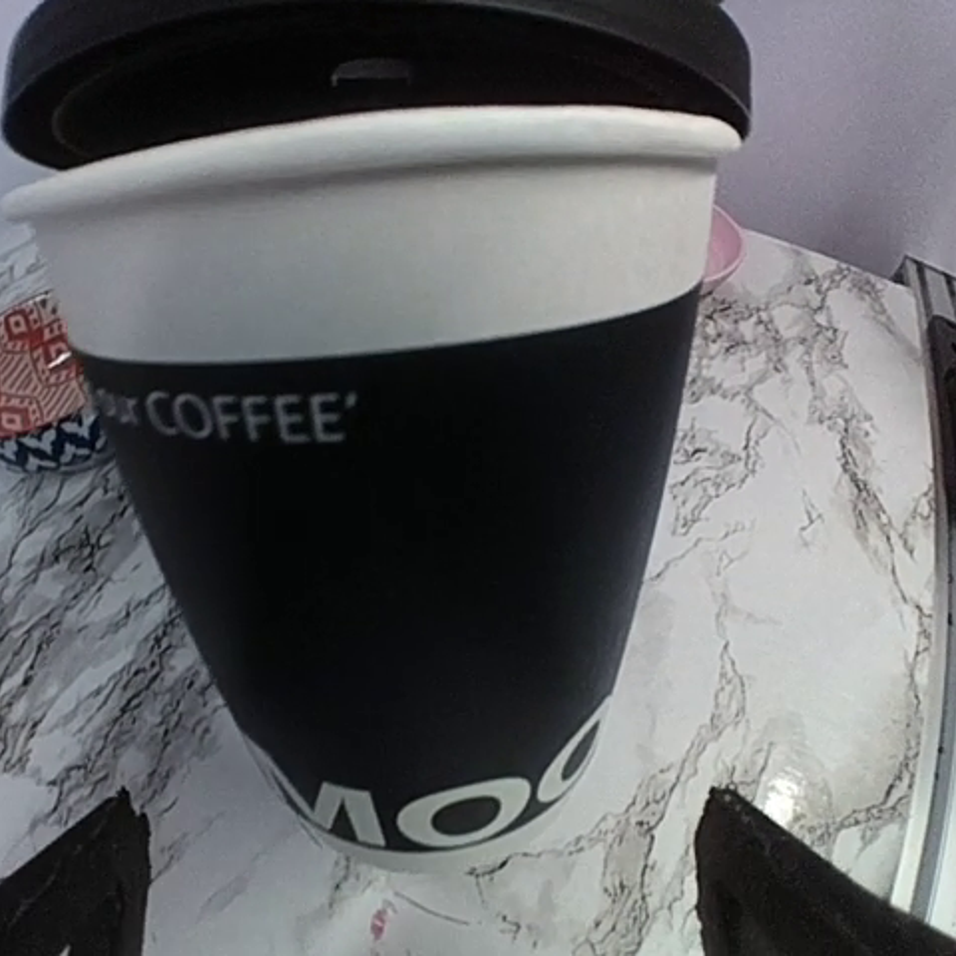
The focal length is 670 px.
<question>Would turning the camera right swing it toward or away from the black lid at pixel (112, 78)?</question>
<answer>away from</answer>
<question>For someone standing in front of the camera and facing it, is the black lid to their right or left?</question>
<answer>right</answer>
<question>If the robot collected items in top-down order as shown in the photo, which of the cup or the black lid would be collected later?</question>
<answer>the cup</answer>
